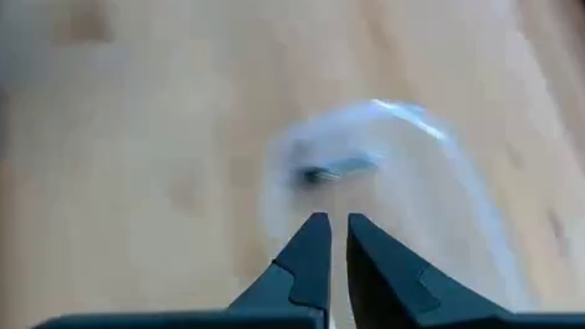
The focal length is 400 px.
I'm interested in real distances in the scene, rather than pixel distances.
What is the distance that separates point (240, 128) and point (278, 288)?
16.0 centimetres

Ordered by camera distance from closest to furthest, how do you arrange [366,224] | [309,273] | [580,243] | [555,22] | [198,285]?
[309,273], [366,224], [198,285], [580,243], [555,22]

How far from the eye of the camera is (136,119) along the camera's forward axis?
21.1 cm

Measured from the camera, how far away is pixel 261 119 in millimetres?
221

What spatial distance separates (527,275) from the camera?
0.718 ft

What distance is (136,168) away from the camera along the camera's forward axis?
8.05 inches

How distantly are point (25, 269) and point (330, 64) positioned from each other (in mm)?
186

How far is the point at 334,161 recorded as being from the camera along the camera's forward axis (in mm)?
221

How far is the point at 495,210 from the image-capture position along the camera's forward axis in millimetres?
227

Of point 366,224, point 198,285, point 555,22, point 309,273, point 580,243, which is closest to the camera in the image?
point 309,273

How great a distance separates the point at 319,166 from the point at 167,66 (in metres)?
0.100

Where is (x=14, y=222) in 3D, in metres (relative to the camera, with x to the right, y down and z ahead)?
(-0.129, 0.027, 0.190)

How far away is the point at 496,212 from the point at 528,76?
98 millimetres

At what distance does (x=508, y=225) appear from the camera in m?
0.225

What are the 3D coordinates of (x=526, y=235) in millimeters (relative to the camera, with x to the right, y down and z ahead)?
(135, 41, 225)

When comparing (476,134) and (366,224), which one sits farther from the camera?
(476,134)

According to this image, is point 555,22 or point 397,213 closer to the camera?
point 397,213

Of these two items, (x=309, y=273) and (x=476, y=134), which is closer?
(x=309, y=273)

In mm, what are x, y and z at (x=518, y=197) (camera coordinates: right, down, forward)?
(134, 19, 231)

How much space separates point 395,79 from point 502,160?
0.081 meters

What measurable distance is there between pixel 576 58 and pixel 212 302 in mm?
281

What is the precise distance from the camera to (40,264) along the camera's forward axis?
0.614 feet

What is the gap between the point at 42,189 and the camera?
19.6 centimetres
